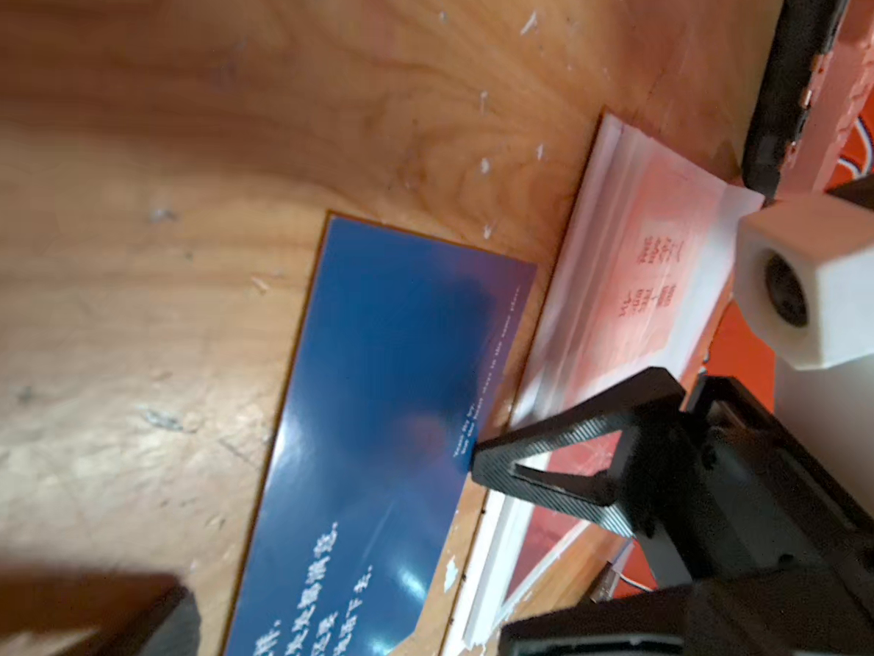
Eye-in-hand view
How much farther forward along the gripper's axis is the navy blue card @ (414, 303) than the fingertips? 4.6cm
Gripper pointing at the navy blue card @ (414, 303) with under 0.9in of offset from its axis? no
